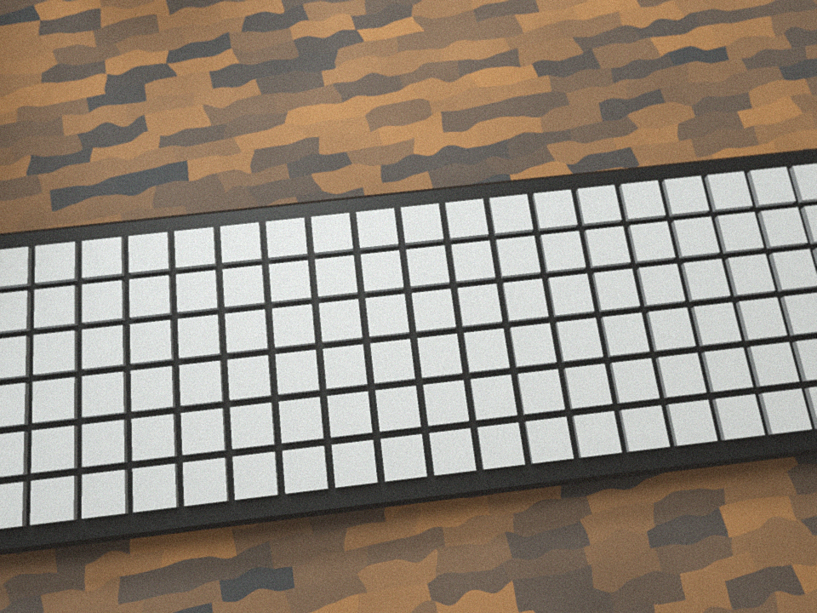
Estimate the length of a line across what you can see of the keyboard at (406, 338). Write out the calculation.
Real span ≈ 12.8 cm
Opposite edges: (391, 192), (424, 501)
Span in the image = sqrt((424 - 391)^2 + (501 - 192)^2) = 311 px
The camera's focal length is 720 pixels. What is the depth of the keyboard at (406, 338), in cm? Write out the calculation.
Depth = focal length * real span / span in the image = 720 * 12.8 / 311 = 29.6 cm
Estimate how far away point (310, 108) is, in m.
0.334
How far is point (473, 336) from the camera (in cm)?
28.9
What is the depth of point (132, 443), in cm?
27.6
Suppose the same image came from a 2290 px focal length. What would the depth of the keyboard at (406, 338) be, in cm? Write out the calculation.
Depth = focal length * real span / span in the image = 2290 * 12.8 / 311 = 94.3 cm
